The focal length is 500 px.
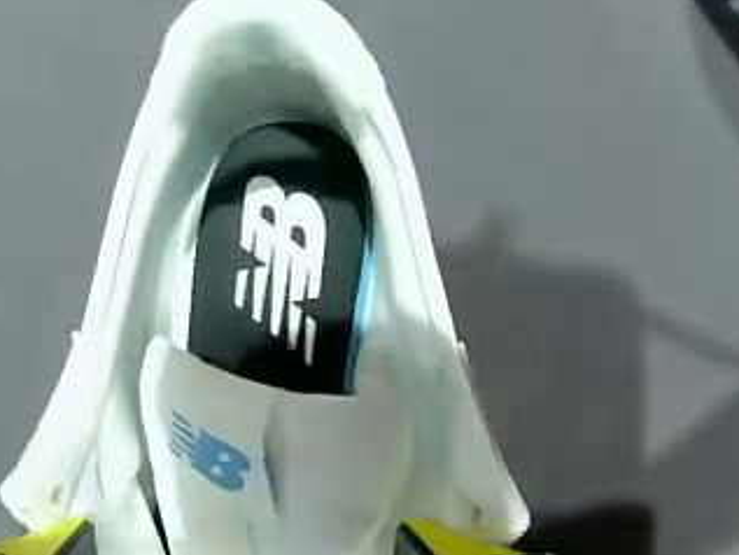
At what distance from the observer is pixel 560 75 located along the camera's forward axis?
236mm

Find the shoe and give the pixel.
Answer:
[271, 257]

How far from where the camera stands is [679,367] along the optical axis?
0.23 meters

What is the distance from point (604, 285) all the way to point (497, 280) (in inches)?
2.37

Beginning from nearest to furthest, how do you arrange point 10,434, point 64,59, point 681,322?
point 10,434, point 64,59, point 681,322

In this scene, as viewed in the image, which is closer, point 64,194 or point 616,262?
point 64,194

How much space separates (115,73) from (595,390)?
27.4cm

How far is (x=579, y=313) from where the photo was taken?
0.22 m

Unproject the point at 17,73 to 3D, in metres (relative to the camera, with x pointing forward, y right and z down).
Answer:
(0.194, -0.173, -0.116)

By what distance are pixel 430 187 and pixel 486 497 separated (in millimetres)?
147

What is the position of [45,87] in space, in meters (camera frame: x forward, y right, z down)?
(0.195, -0.153, -0.103)

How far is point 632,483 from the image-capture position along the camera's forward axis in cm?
21.6

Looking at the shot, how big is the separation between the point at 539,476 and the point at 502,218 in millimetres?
119

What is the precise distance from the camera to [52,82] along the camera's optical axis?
0.20 m

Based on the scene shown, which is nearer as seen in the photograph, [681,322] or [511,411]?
[511,411]

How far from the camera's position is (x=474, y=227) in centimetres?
21.7

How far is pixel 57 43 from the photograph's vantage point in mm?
199

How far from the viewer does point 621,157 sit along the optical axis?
23.5 centimetres
